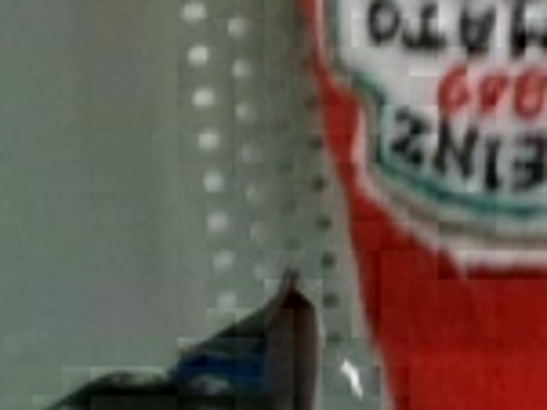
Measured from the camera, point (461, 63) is 15.3cm away.
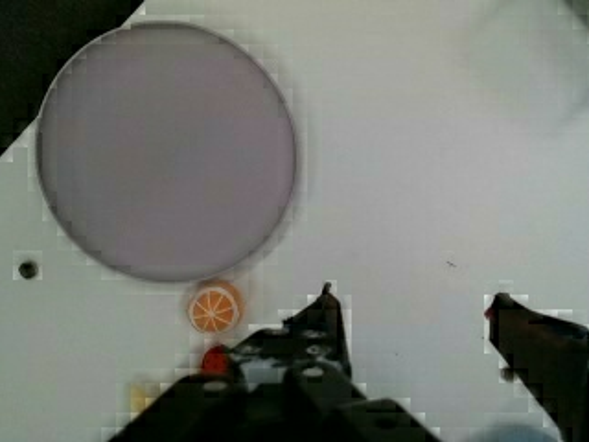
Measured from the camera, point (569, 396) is 13.3cm away.
